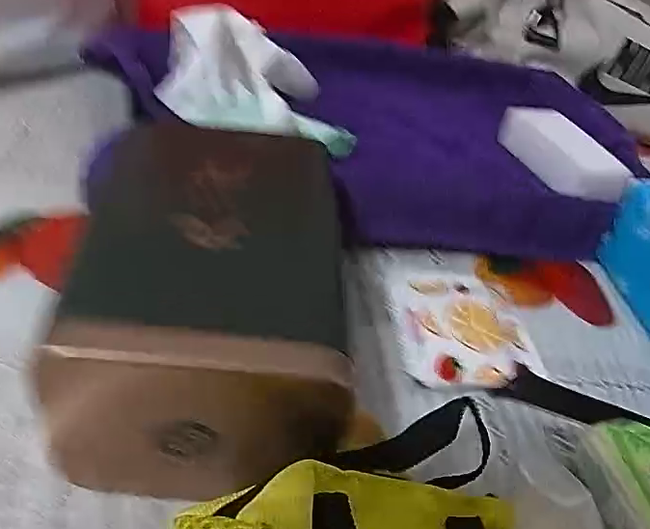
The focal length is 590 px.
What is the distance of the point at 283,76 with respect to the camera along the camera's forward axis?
35.9 cm

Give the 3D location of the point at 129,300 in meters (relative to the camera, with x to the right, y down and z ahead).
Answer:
(-0.047, 0.008, 0.139)

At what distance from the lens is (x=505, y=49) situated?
1.570 ft

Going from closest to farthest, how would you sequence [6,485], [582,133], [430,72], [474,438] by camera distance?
[6,485] → [474,438] → [582,133] → [430,72]

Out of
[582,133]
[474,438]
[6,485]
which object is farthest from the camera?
[582,133]

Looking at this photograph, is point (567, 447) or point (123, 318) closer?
point (123, 318)

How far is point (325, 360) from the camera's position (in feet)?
0.453

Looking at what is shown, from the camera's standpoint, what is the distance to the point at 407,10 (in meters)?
0.449

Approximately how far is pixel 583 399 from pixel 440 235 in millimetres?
99

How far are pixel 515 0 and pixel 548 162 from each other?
0.193 metres

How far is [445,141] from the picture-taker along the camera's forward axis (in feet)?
1.265

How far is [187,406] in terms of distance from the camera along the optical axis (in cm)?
13.8

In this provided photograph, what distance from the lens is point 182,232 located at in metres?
0.163

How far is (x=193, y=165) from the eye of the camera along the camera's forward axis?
0.192 m

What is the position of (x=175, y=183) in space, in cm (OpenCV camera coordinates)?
(-4.6, -2.6, 18.2)

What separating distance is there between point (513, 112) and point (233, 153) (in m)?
0.257

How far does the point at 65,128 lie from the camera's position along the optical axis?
0.328 metres

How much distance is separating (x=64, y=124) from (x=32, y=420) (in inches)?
8.66

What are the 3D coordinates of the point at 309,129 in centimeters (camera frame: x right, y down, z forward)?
(-0.7, -7.7, 33.2)

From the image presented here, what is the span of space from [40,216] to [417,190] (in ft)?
0.567

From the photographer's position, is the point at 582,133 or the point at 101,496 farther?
the point at 582,133

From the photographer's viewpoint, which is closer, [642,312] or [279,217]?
[279,217]

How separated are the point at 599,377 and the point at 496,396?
2.45 inches
